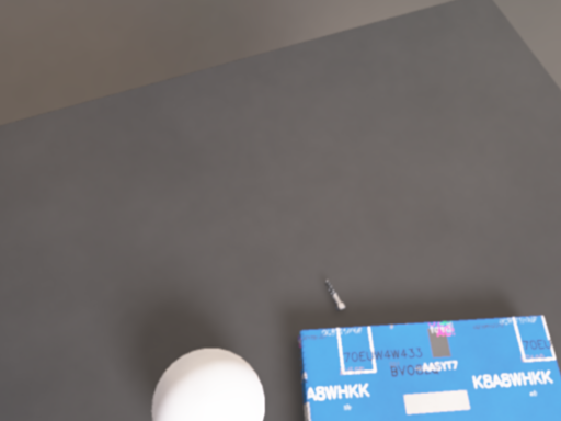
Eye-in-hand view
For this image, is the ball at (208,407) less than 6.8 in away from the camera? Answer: No
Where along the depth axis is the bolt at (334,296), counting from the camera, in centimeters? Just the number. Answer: 36.7
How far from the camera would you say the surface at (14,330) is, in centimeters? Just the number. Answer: 34.9
